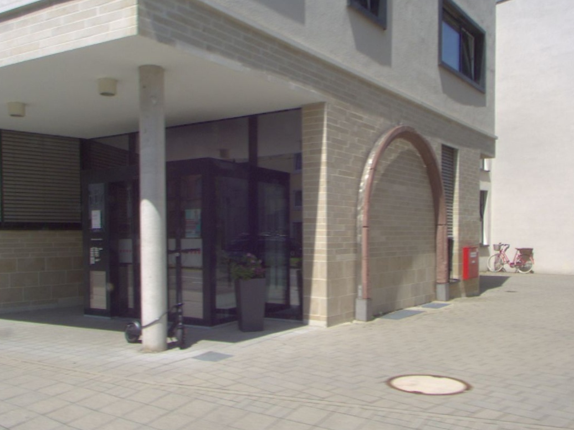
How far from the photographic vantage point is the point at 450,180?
12.8 m

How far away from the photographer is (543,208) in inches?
853

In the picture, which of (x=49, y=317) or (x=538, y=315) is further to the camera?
(x=538, y=315)

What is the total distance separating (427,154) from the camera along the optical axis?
36.3 feet

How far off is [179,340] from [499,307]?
23.4ft

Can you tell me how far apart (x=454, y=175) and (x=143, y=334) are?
29.2 feet

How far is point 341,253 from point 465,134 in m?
6.26

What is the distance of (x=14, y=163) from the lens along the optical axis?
407 inches

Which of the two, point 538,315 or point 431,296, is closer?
point 538,315

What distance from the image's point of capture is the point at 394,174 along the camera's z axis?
10.2m

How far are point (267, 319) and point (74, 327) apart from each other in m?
3.01

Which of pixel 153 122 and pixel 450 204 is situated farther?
pixel 450 204

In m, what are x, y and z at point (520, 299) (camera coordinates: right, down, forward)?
(5.67, 1.97, 13.23)

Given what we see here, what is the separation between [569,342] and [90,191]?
25.7 ft

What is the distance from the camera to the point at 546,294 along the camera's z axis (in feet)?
46.8

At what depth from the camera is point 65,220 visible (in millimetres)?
10971

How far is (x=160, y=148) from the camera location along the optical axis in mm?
6549

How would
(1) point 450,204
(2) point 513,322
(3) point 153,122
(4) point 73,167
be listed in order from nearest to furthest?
(3) point 153,122, (2) point 513,322, (4) point 73,167, (1) point 450,204

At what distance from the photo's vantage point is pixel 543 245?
70.9ft

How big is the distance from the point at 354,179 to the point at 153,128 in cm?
367

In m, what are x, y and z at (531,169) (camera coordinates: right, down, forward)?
(9.74, -1.75, 22.08)

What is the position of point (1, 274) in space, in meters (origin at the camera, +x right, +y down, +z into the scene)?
(-5.36, 1.08, 10.07)

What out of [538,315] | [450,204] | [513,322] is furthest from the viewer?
[450,204]
